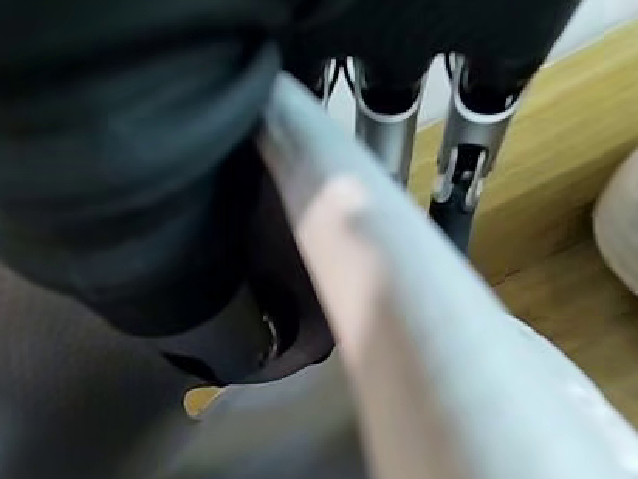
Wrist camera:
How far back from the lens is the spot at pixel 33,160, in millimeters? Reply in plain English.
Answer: 63 mm or so.
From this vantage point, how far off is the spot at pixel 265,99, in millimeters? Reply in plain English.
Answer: Roughly 71 mm from the viewpoint.
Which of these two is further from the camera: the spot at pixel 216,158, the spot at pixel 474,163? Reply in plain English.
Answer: It would be the spot at pixel 474,163.
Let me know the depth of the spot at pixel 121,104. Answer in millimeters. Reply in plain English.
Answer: It's about 63 mm away.
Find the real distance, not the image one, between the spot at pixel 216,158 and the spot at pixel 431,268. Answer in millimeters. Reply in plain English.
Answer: Roughly 33 mm in a straight line.
